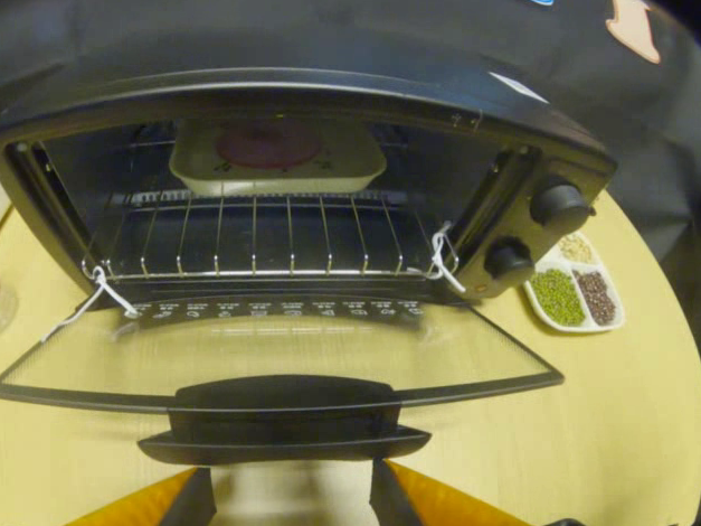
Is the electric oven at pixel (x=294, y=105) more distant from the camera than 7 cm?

Yep.

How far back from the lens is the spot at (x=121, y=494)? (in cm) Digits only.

15.4

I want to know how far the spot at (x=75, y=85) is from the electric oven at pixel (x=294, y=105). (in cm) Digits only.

10.6

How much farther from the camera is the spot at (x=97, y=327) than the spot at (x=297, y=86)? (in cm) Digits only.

10.5

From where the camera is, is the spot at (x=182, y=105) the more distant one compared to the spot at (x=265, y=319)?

Nope.

